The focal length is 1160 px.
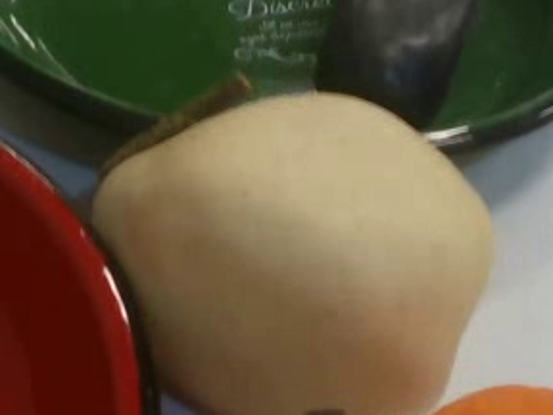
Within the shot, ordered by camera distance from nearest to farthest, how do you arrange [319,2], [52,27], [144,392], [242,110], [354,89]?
[144,392] → [242,110] → [354,89] → [52,27] → [319,2]

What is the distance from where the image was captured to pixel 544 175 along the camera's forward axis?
0.35 meters

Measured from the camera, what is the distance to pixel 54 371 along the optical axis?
0.24 metres

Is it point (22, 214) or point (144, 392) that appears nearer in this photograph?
point (144, 392)

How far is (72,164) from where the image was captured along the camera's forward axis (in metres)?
0.33

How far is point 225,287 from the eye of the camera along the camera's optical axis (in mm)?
225

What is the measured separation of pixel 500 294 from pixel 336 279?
0.346ft

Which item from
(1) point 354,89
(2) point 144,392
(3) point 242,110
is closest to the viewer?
(2) point 144,392

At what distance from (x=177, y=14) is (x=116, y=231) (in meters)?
0.16

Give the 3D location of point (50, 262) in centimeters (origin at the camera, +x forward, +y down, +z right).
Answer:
(24.6, 1.2, -4.8)

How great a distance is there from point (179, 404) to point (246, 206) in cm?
6.8

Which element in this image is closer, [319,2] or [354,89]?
[354,89]

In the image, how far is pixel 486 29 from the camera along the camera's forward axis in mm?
400

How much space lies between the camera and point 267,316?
0.731 feet

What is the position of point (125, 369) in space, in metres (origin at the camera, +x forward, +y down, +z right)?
(0.218, 0.031, -0.029)

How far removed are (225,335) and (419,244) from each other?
0.139 feet

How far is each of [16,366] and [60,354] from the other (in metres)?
0.01

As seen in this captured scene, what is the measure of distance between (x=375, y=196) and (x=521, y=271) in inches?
4.22

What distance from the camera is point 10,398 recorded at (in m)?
0.24

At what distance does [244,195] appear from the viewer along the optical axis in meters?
0.22

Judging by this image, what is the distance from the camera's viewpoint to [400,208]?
22.3 cm

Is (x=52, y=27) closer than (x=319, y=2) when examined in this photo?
Yes

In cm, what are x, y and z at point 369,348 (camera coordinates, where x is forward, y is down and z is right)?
(22.0, 2.7, 1.8)
